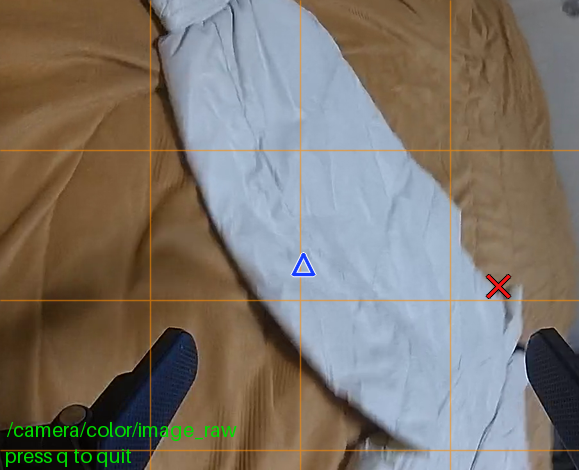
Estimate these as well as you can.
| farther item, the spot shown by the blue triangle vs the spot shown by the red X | spot shown by the red X |
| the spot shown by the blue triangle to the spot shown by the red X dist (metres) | 0.64 |
